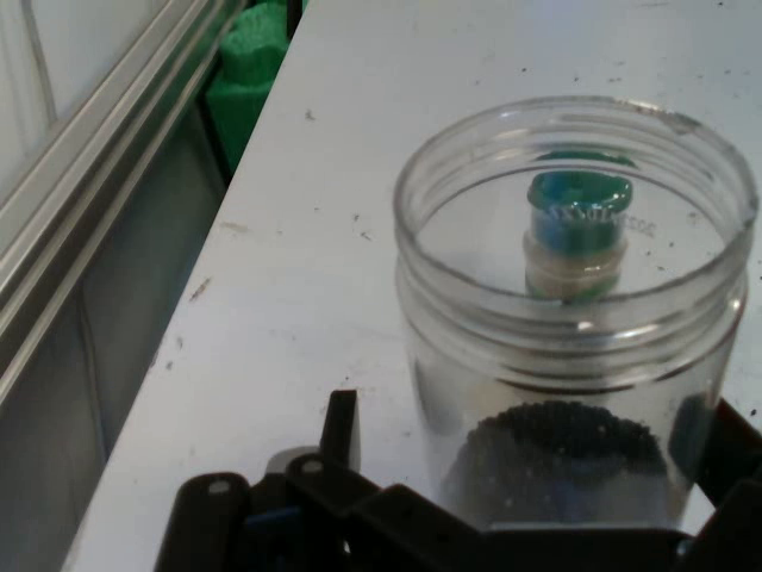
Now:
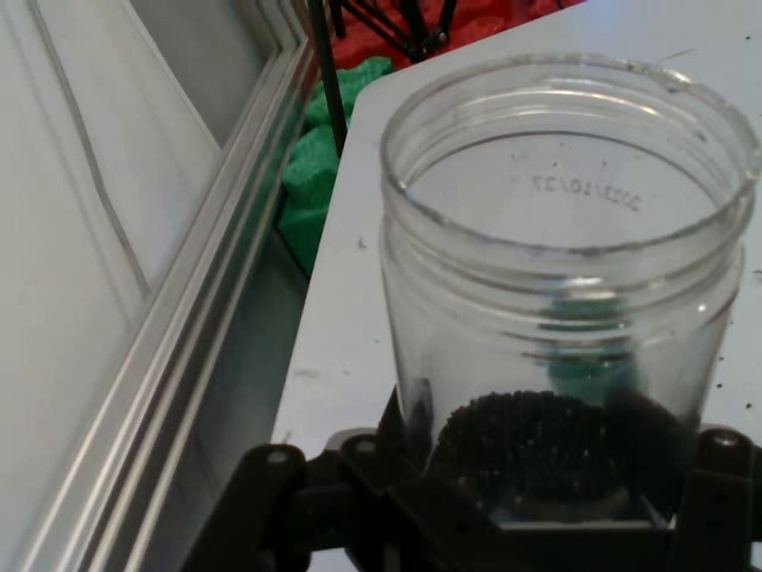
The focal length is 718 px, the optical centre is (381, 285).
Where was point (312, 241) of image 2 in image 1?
[238, 121]
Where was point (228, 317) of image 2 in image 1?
[141, 169]
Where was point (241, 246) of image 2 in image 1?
[167, 99]
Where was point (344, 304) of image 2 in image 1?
[284, 169]
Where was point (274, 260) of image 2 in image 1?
[189, 135]
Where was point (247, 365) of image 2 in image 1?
[142, 233]
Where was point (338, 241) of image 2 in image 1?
[285, 108]
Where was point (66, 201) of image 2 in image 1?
out of view
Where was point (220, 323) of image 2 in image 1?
[132, 172]
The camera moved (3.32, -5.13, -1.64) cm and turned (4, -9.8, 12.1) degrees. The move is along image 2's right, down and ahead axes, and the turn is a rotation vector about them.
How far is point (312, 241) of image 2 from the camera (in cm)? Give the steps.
In image 1: (238, 121)
Lens distortion: small
Without the rotation = (238, 121) rotated by (-4, 9.8, -12.1) degrees = (338, 195)
Disparity in y = 195 - 241 = -46 px
Pixels from centre = 195 - 285 = -90 px
Depth = (focal length · move down - pixels from centre · move ahead) / disparity = (718 · (-5.13) - (-90) · (-1.64)) / (-46) = (-3683.34 - 147.6) / (-46) = -3830.94 / (-46) = 83.3 cm
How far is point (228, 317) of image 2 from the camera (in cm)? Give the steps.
In image 1: (141, 169)
Lens distortion: small
Without the rotation = (141, 169) rotated by (-4, 9.8, -12.1) degrees = (259, 261)
Disparity in y = 261 - 317 = -56 px
Pixels from centre = 261 - 285 = -24 px
Depth = (focal length · move down - pixels from centre · move ahead) / disparity = (718 · (-5.13) - (-24) · (-1.64)) / (-56) = (-3683.34 - 39.36) / (-56) = -3722.7 / (-56) = 66.5 cm
